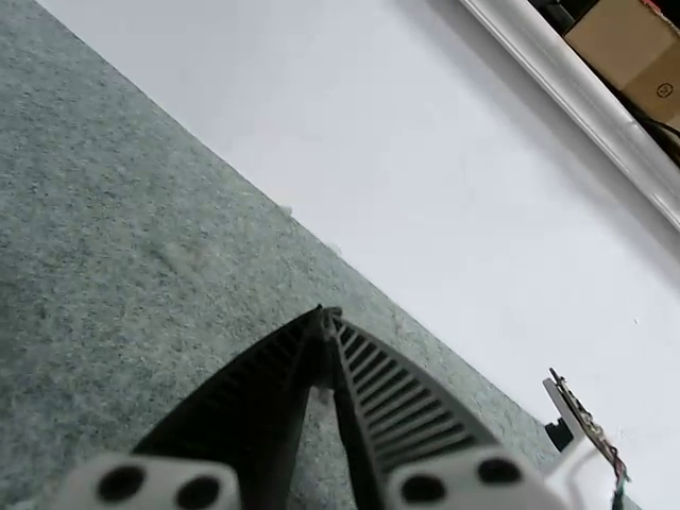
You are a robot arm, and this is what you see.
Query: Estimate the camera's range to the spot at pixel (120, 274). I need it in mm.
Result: Around 276mm.
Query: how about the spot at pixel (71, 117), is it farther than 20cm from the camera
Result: Yes.
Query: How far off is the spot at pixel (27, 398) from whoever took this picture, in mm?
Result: Around 197mm.
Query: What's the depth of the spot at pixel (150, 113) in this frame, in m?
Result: Around 0.420m.
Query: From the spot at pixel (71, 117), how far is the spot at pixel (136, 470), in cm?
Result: Around 33.9cm.
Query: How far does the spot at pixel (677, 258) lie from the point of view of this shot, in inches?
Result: Around 17.7in.
